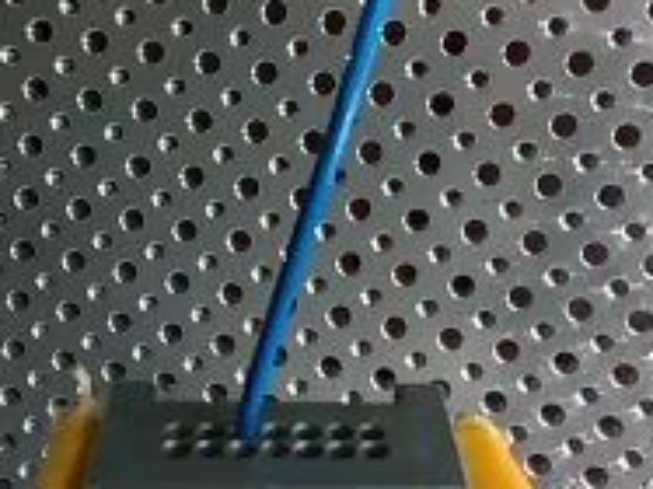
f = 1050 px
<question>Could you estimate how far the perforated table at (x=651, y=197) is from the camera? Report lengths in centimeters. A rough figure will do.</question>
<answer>Roughly 35 cm</answer>
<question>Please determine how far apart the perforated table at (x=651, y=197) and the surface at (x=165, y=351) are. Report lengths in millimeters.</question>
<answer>Roughly 178 mm</answer>
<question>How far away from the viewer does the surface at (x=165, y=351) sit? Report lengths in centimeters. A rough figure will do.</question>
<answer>Roughly 39 cm</answer>
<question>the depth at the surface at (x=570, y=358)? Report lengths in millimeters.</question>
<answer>Roughly 379 mm</answer>
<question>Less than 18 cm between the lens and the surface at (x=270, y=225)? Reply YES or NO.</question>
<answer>NO</answer>
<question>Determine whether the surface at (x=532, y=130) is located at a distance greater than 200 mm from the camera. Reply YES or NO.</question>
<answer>YES</answer>
